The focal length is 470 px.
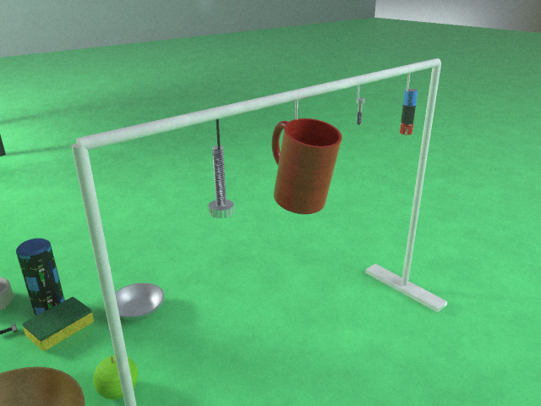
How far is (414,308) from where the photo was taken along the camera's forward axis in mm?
844

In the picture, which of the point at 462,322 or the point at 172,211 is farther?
the point at 172,211

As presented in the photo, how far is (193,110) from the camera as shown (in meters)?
2.00

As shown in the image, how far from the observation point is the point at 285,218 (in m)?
1.15

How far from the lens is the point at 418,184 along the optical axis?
791 millimetres

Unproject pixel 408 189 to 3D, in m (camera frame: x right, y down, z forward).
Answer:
(0.375, -0.036, 1.285)

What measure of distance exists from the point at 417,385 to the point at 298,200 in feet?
1.16

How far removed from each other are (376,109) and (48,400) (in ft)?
5.50

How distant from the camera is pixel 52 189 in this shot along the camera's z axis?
1300mm

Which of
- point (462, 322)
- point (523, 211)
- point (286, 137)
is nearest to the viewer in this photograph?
point (286, 137)

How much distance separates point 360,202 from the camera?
1219 millimetres

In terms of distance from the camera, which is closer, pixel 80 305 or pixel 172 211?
pixel 80 305

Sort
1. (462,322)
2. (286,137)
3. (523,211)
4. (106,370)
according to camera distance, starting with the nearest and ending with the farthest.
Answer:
(286,137), (106,370), (462,322), (523,211)

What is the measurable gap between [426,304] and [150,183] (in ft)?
2.70

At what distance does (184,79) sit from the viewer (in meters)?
2.55

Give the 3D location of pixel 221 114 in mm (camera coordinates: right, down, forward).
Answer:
(-49, -88, 470)

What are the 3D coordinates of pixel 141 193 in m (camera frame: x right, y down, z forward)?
(-0.347, -0.026, 1.277)

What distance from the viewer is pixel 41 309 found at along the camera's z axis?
817 millimetres

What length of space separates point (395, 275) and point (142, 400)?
506 millimetres

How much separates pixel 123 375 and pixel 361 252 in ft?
2.03

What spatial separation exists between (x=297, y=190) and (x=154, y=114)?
153.4 centimetres

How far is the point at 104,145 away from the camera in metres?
0.40
